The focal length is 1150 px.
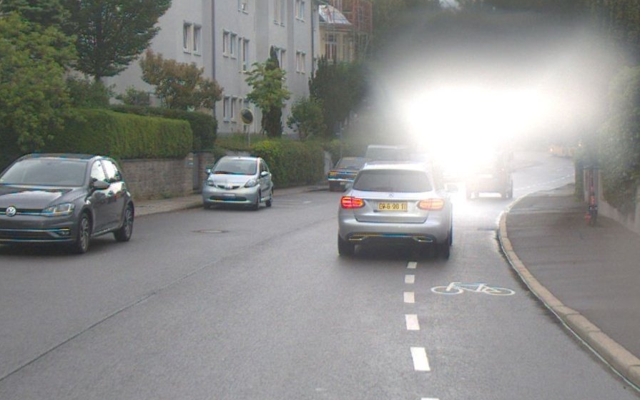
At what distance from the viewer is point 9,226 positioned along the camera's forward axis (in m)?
17.1

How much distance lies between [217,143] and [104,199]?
24.0 m

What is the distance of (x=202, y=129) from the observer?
137 feet

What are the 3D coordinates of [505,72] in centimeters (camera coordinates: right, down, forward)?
(515, -337, 3181)

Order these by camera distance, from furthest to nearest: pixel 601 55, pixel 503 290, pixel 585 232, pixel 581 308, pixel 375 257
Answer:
1. pixel 601 55
2. pixel 585 232
3. pixel 375 257
4. pixel 503 290
5. pixel 581 308

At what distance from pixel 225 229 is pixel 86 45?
13450mm

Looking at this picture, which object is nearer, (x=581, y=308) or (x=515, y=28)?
(x=581, y=308)

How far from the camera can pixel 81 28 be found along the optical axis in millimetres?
34186

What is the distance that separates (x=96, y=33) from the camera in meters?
35.6

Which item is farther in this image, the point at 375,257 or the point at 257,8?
the point at 257,8

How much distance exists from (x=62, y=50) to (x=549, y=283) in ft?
65.0

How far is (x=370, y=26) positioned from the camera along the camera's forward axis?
257ft

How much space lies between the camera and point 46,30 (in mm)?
31599

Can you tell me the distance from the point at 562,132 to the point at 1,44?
16683 mm

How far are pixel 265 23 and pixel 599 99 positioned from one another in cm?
3366

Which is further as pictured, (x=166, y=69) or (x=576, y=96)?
(x=166, y=69)

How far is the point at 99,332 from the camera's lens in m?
9.75

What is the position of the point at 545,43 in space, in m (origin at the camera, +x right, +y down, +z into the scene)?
(5.80, -3.84, 29.49)

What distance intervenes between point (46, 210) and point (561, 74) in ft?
53.4

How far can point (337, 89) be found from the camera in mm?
62345

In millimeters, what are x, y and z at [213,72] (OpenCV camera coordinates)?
(-4684, -5331, 50779)

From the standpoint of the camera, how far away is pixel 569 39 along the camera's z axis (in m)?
28.9

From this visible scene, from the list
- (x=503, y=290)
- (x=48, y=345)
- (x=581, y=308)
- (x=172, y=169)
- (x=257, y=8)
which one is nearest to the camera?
(x=48, y=345)
